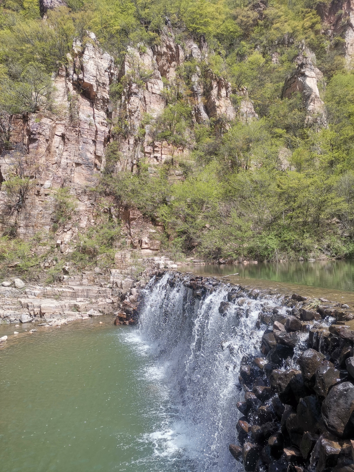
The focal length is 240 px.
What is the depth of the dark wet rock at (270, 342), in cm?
372.9
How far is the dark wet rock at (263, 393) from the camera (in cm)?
327.3
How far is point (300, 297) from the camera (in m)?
4.62
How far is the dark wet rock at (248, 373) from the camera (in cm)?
380.5
